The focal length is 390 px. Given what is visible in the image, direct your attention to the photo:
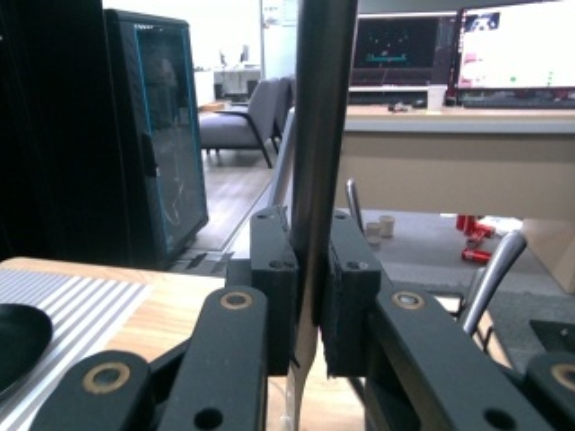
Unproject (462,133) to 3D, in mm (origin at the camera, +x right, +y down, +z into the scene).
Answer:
(673, -315, 1538)

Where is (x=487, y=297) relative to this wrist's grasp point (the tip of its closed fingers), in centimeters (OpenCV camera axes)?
(15.2, 5.7, 19.8)

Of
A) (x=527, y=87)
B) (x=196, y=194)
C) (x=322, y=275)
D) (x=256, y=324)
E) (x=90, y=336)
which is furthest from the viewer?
(x=196, y=194)

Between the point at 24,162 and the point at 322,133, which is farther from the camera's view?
the point at 24,162

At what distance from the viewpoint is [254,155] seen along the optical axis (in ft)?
12.903

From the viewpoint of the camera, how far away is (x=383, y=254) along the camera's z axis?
2037 millimetres

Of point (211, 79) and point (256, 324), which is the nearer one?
point (256, 324)

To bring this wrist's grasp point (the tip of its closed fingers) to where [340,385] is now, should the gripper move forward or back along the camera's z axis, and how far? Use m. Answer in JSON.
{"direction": "forward", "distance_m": 0.308}

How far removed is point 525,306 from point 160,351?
1610mm

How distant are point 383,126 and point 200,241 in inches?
46.44

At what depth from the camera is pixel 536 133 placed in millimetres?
1493

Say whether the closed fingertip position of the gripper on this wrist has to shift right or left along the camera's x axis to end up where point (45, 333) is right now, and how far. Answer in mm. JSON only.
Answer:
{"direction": "left", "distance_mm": 300}

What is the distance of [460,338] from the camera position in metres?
0.063

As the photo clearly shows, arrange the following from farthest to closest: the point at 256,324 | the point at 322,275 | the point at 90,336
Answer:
1. the point at 90,336
2. the point at 322,275
3. the point at 256,324

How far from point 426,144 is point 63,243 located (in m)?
1.540

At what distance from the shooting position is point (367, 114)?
1598 millimetres

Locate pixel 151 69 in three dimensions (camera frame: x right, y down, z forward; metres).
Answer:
(-0.575, -0.620, 1.618)

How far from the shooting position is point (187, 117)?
6.430ft

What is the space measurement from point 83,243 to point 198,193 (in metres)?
0.711

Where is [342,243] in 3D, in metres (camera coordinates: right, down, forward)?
(0.012, 0.006, 0.087)

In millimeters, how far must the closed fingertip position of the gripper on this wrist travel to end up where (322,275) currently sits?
28

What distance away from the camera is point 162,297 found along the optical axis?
0.571 metres

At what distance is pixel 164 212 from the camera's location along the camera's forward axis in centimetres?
179.1

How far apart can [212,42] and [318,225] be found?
5.187 m

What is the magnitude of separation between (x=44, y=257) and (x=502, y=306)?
1898 mm

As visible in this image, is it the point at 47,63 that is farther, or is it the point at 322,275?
the point at 47,63

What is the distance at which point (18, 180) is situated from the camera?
4.726 ft
